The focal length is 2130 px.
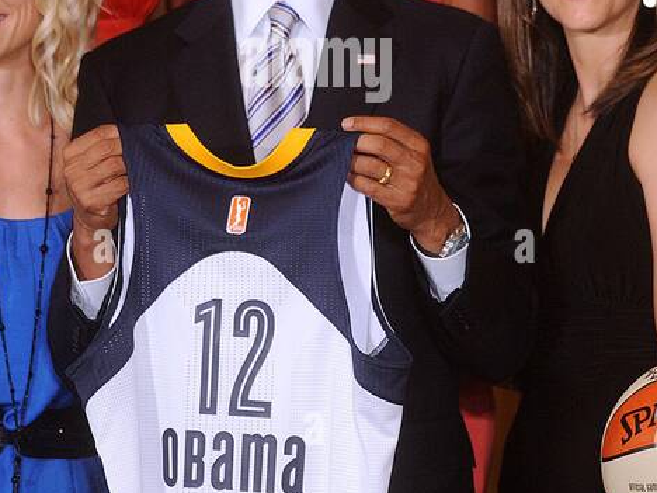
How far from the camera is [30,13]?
3.85 metres

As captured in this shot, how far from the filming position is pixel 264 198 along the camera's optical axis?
364cm

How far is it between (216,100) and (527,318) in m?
0.66

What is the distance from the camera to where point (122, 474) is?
367cm

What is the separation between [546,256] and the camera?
3816mm

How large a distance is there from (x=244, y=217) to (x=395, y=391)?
0.39 m

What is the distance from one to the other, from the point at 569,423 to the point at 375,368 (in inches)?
15.5

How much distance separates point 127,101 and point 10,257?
34 centimetres

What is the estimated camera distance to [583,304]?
3774 millimetres

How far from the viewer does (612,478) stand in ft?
11.6

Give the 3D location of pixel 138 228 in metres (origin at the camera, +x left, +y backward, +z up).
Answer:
(0.33, -3.65, 0.03)

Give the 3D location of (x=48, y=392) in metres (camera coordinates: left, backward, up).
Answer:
(0.49, -3.74, -0.25)

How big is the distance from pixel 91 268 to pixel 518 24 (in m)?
0.95

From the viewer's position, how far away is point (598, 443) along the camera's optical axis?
3.74 metres

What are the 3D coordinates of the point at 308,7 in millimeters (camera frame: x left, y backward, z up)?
(36, -3766, 424)

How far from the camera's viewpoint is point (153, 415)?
12.1 feet

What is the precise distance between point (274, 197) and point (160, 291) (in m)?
0.25

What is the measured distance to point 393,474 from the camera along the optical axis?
3.66 m
